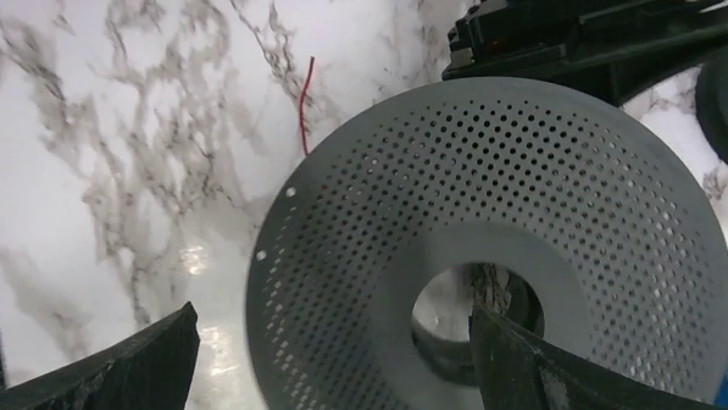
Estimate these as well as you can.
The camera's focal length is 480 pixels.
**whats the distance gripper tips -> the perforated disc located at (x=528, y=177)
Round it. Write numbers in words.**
Nine centimetres

